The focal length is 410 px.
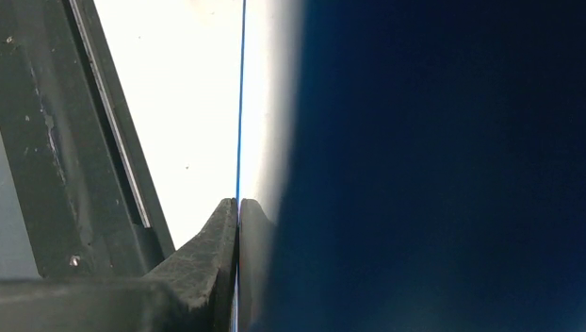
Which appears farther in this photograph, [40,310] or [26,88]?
[26,88]

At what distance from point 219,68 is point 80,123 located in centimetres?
15.4

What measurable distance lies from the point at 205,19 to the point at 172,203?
5.91 inches

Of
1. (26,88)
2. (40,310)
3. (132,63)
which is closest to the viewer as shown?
(40,310)

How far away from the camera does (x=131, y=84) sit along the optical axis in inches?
13.48

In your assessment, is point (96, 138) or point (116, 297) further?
point (96, 138)

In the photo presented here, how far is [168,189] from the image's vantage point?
1.080ft

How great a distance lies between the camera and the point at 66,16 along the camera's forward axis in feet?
1.203

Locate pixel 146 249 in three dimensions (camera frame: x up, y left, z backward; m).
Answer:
(-0.071, 0.124, -0.337)

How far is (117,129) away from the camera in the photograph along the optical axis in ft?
1.143

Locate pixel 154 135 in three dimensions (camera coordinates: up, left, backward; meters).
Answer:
(0.026, 0.116, -0.333)

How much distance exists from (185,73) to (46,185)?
18.9 centimetres

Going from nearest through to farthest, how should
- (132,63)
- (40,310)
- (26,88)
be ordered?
(40,310) → (132,63) → (26,88)

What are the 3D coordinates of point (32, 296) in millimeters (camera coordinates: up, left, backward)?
(-11, 21, -32)

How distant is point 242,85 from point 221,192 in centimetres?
8.4

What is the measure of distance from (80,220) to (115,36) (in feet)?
0.564

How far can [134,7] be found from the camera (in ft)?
1.116

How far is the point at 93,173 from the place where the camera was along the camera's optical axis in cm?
35.6

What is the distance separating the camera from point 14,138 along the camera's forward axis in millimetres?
394

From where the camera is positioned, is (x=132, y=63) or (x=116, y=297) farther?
(x=132, y=63)

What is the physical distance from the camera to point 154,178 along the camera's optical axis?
33.4 cm

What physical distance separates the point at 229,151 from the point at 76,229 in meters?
0.178

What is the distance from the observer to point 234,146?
307mm
